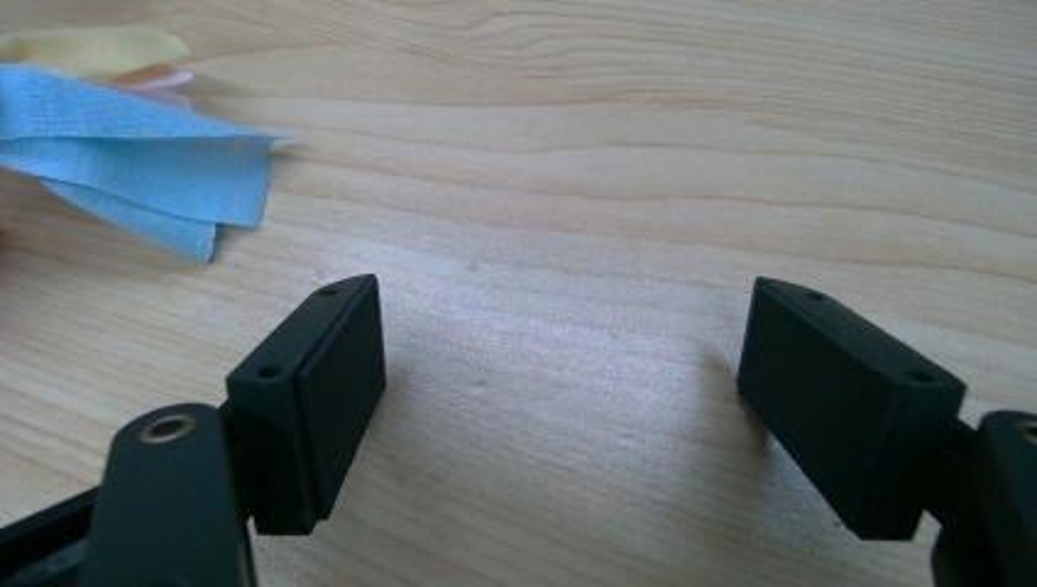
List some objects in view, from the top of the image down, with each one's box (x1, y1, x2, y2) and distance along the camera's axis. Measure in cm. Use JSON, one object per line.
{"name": "yellow cloth", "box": [0, 24, 188, 78], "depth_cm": 11.0}
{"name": "blue cloth", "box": [0, 66, 276, 259], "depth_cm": 10.8}

